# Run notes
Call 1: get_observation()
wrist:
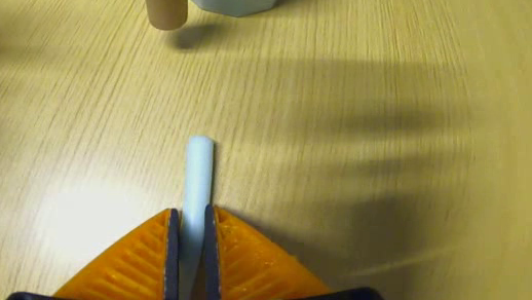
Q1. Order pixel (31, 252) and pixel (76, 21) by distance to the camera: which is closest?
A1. pixel (31, 252)

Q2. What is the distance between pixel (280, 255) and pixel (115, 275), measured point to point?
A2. approximately 5.7 centimeters

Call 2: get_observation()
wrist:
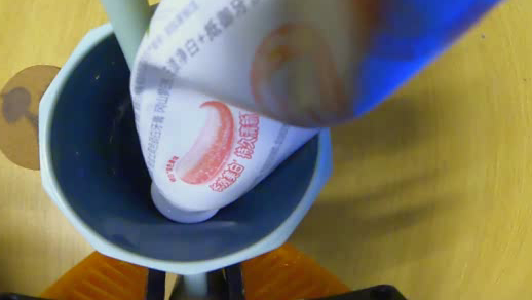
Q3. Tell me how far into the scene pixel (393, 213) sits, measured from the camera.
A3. approximately 20.9 centimeters

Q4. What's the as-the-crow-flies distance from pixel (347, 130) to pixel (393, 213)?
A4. approximately 7.3 centimeters

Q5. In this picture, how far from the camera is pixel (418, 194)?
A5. approximately 21.1 centimeters

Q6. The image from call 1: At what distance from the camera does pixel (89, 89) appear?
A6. approximately 15.8 centimeters

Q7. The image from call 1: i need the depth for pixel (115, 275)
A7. approximately 9.4 centimeters

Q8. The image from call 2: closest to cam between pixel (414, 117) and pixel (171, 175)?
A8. pixel (171, 175)

